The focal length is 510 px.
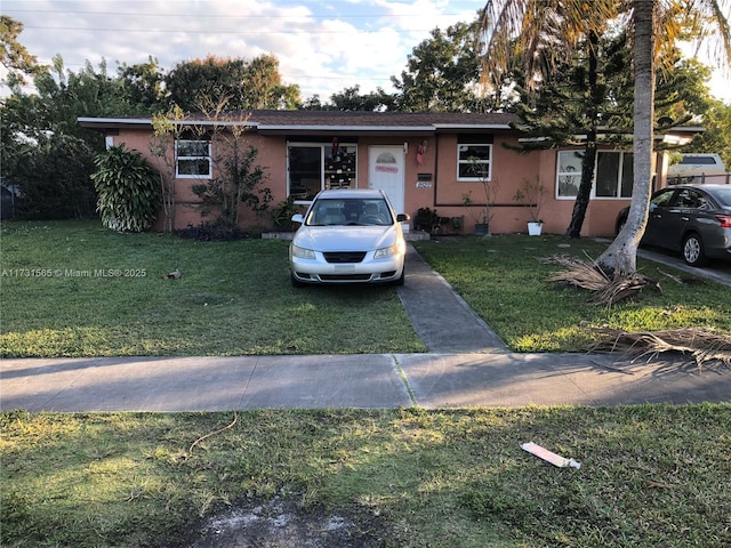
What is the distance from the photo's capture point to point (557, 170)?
50.5 feet

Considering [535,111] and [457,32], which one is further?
[457,32]

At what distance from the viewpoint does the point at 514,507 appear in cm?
282

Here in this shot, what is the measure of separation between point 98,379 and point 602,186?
14.7 metres

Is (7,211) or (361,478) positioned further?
(7,211)

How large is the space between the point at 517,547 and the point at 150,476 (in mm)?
2156

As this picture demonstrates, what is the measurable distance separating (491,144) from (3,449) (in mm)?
14407

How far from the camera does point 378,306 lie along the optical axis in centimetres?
733

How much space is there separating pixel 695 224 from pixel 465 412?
8735 mm

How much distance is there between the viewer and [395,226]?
8.28 meters

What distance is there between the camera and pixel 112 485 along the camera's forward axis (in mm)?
3014

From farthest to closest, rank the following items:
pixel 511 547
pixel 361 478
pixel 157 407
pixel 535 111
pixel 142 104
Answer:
pixel 142 104 → pixel 535 111 → pixel 157 407 → pixel 361 478 → pixel 511 547

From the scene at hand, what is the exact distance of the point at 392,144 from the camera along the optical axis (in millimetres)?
15359

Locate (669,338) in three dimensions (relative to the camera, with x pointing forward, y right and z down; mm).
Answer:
(5578, 3320, 704)

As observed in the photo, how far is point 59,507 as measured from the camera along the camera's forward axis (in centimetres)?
280

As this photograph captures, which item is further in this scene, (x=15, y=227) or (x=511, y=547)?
(x=15, y=227)

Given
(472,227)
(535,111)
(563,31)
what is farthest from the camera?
(472,227)

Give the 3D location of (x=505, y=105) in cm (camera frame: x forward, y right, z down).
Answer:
(2470, 676, -814)

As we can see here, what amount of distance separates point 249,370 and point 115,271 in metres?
5.92

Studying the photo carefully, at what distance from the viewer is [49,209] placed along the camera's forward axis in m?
19.1

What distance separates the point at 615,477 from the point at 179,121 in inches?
537

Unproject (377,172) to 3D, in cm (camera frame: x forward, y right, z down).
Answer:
(1545, 36, -305)

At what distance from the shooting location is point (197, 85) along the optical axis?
3108 cm
